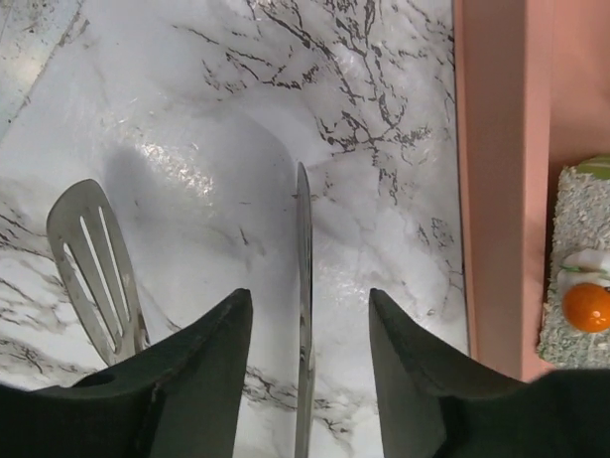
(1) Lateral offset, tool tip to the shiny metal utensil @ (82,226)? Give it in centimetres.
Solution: Best guess: 7.7 cm to the left.
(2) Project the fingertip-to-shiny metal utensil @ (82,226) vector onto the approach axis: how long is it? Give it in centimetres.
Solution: 1.7 cm more.
